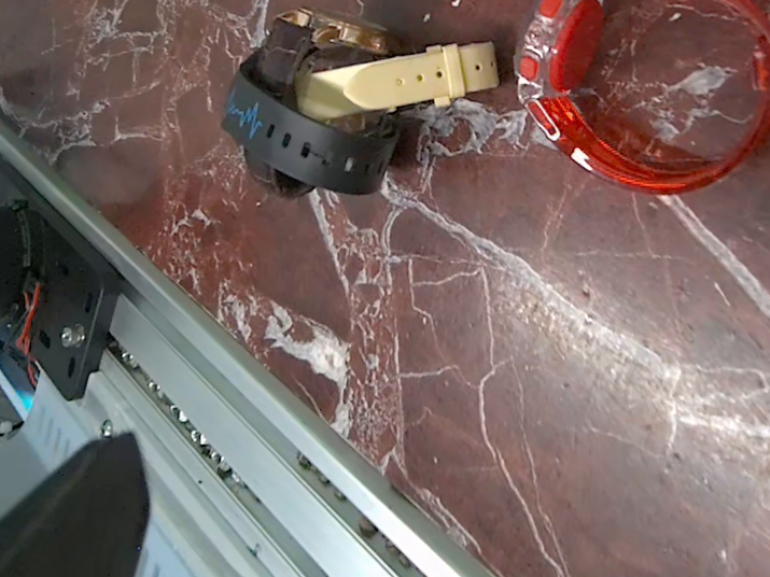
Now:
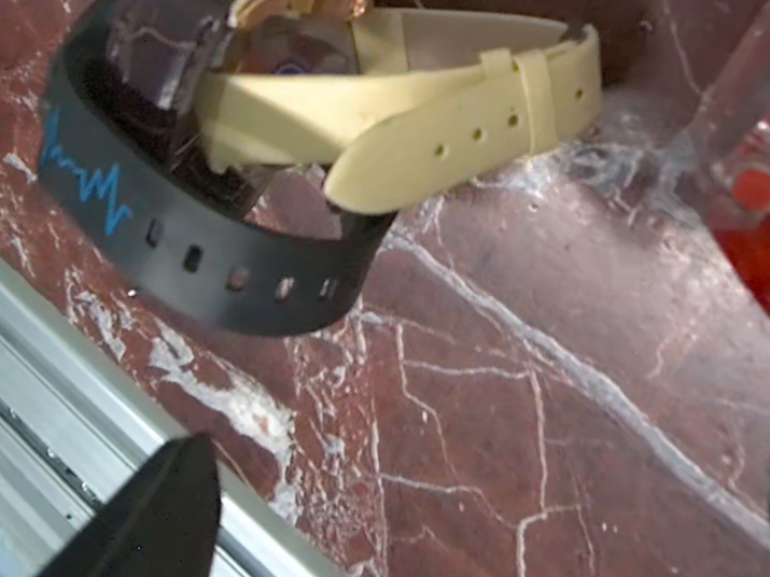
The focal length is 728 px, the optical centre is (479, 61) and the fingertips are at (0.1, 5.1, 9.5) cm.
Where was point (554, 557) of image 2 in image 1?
[500, 403]
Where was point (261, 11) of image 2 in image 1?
[328, 37]
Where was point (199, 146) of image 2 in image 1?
[297, 105]
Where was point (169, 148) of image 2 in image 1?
[281, 100]
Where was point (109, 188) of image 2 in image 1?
[253, 116]
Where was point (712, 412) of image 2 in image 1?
[575, 263]
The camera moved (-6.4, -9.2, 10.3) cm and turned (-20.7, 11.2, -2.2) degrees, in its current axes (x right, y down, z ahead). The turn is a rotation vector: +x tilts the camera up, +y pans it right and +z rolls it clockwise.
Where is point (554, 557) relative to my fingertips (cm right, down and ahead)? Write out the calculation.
Match in image 1: (500, 403)
Lens distortion: small
Without the rotation = (500, 403) rotated by (20.7, -11.2, 2.2) degrees = (352, 118)
Disparity in y = 118 - 557 = -439 px
Pixels from centre = 118 - 61 = 57 px
Depth = (focal length · move down - pixels from centre · move ahead) / disparity = (728 · (-9.2) - 57 · 10.3) / (-439) = (-6697.6 - 587.1) / (-439) = -7284.7 / (-439) = 16.6 cm
Right of the camera ≈ 1.7 cm
Down from the camera ≈ 10.6 cm
Offset = (right, down, depth) - fingertips = (1.7, 10.6, 16.6) - (0.1, 5.1, 9.5) = (1.6, 5.5, 7.1) cm
Between the fingers? no
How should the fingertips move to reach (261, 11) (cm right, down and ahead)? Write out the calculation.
Match in image 1: (328, 37)
Lens distortion: small
Without the rotation = (328, 37) rotated by (20.7, -11.2, 2.2) degrees = (156, -264)
Disparity in y = -264 - 11 = -275 px
Pixels from centre = -264 - 61 = -325 px
Depth = (focal length · move down - pixels from centre · move ahead) / disparity = (728 · (-9.2) - (-325) · 10.3) / (-275) = (-6697.6 - (-3347.5)) / (-275) = -3350.1 / (-275) = 12.2 cm
Right of the camera = (x - centre x) · depth / focal length = (261 - 479) · 12.2 / 728 = -3.7 cm
Down from the camera = (y - centre y) · depth / focal length = (11 - 61) · 12.2 / 728 = -0.8 cm
Offset = (right, down, depth) - fingertips = (-3.7, -0.8, 12.2) - (0.1, 5.1, 9.5) = (-3.8, -5.9, 2.7) cm
Between the fingers? no
